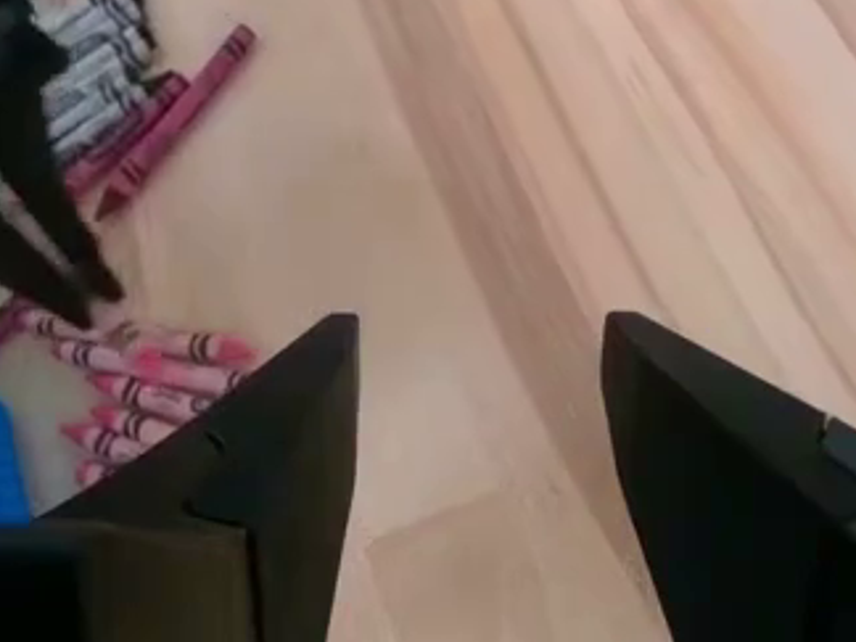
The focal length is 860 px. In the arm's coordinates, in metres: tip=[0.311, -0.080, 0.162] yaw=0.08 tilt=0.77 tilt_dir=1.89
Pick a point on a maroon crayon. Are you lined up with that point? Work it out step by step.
Maroon crayon: at (136, 167)
Where the gripper would land if it went straight down: (570, 460)
Gap right in the image: about -0.152 m
Gap up in the image: about 0.107 m
Image right, in the arm's axes = (cos(yaw), sin(yaw)) = (cos(0.08), sin(0.08)) = (0.997, 0.080)
Image up, in the arm's axes = (-sin(yaw), cos(yaw)) = (-0.080, 0.997)
Move = gap right * image right + gap up * image up = -0.152 * (0.997, 0.080) + 0.107 * (-0.080, 0.997) = (-0.160, 0.095) m
Goal = tip + move = (0.311, -0.080) + (-0.160, 0.095) = (0.151, 0.015) m
Length of the move = sqrt((-0.160)^2 + 0.095^2) = 0.186 m
Lined up (within 0.02 m)? 0.186 >= 0.02, so no
